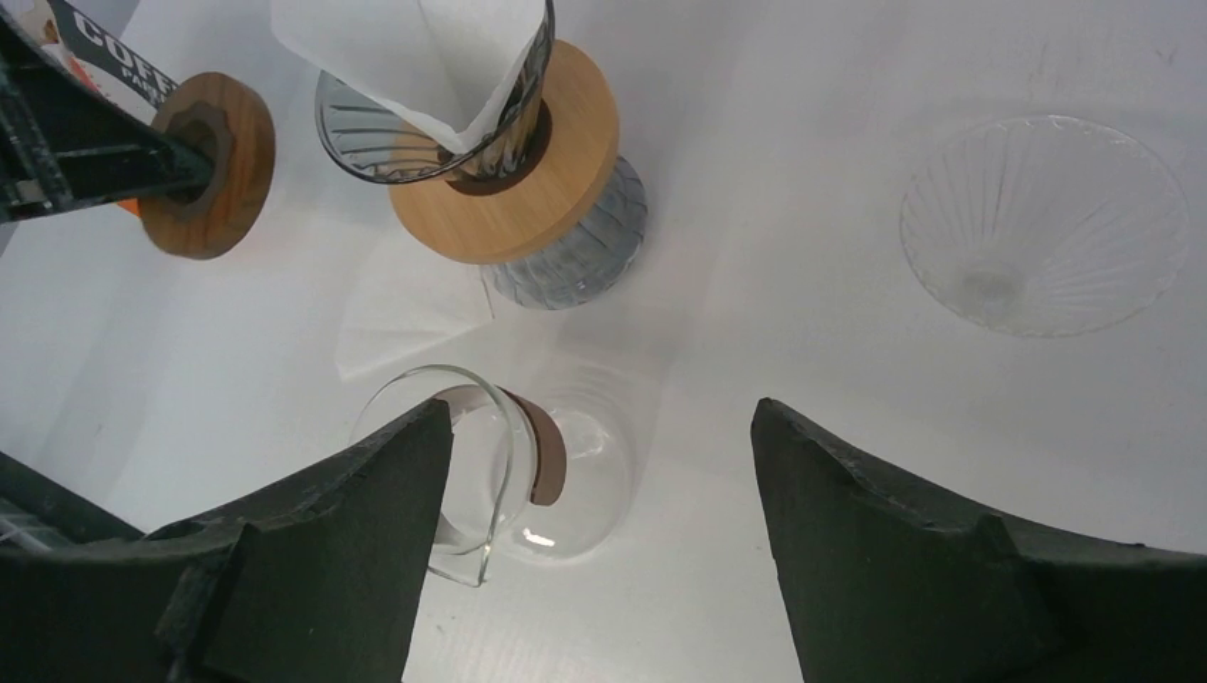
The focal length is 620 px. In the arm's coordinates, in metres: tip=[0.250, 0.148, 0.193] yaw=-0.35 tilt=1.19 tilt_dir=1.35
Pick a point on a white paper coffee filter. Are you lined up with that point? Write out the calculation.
White paper coffee filter: pixel (429, 56)
Where the gripper would land if it went straight down: (716, 467)
Error right in the image ≈ -0.097 m
Error up in the image ≈ 0.170 m
Image right, in the arm's axes = (cos(yaw), sin(yaw)) = (cos(-0.35), sin(-0.35)) = (0.939, -0.343)
Image up, in the arm's axes = (-sin(yaw), cos(yaw)) = (0.343, 0.939)
Move = error right × image right + error up × image up = -0.097 × (0.939, -0.343) + 0.170 × (0.343, 0.939) = (-0.033, 0.193) m
New position = tip + move = (0.250, 0.148) + (-0.033, 0.193) = (0.217, 0.341) m
Length of the move = √((-0.033)² + 0.193²) = 0.196 m
Lined up (within 0.02 m)? 0.196 ≥ 0.02, so no
